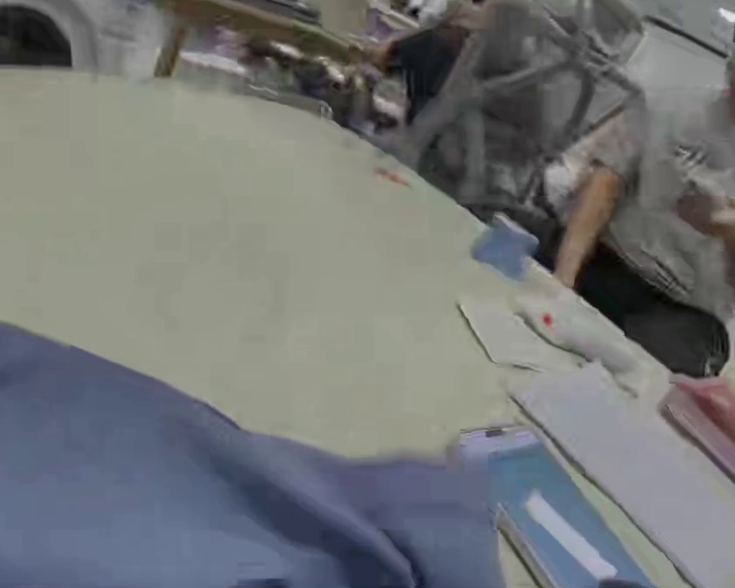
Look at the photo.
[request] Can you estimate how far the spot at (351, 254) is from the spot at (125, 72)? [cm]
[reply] Close to 99.0 cm.
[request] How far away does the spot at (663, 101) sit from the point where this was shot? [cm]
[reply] It's roughly 87.4 cm from the lens.
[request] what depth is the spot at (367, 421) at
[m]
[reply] Its depth is about 0.268 m.
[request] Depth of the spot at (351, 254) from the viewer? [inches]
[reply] Maybe 18.1 in.
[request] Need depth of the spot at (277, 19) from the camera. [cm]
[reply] Close to 119.5 cm.
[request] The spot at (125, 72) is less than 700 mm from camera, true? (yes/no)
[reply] no
